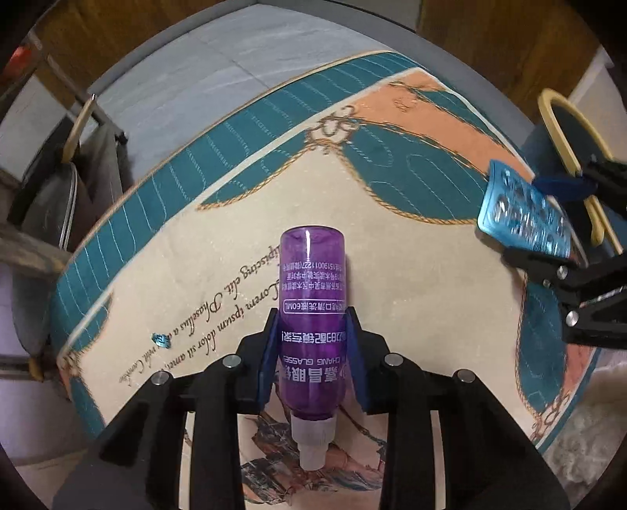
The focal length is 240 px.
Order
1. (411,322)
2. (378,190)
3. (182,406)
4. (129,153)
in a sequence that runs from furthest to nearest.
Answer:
1. (129,153)
2. (378,190)
3. (411,322)
4. (182,406)

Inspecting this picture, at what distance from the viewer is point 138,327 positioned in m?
0.134

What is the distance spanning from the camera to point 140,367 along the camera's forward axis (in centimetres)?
12.7

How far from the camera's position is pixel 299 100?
0.544 ft

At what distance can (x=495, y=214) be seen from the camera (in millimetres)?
121

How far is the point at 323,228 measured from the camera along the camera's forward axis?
10.9cm

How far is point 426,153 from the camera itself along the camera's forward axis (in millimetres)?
148

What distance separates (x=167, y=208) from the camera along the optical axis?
152 mm

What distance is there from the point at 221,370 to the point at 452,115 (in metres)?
0.233

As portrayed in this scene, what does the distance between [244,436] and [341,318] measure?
99 millimetres

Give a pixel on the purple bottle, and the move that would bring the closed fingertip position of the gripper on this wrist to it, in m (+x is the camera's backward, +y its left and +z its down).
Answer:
(312, 321), offset (0.035, -0.001, -0.009)

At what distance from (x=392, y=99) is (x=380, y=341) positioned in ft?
0.601

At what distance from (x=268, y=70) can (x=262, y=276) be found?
65.7cm

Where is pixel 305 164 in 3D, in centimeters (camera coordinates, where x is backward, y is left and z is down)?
(-15.2, 0.4, -6.1)

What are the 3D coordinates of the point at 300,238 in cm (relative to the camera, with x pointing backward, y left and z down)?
(-10.7, 0.5, -0.8)

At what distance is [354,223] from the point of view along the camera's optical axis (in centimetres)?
14.1

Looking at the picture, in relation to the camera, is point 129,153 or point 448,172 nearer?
point 448,172

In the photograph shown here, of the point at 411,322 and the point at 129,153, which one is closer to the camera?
the point at 411,322
